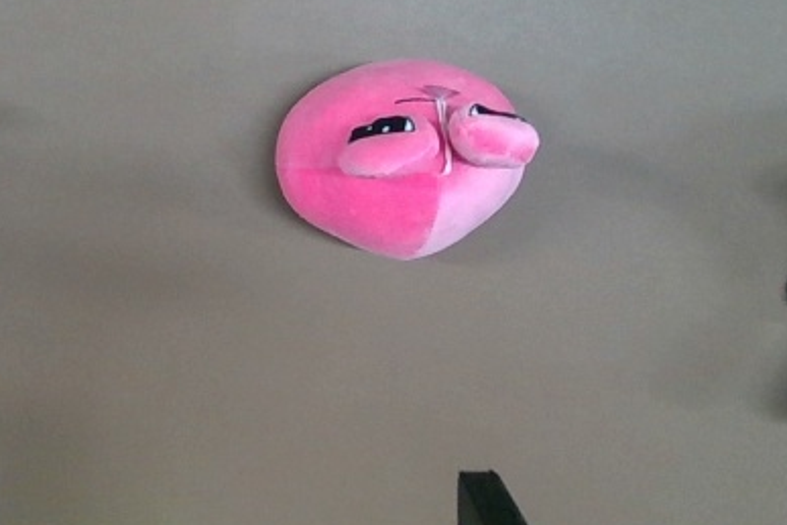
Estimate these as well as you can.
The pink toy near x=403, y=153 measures 7 inches across.
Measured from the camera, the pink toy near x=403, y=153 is 20 inches away.
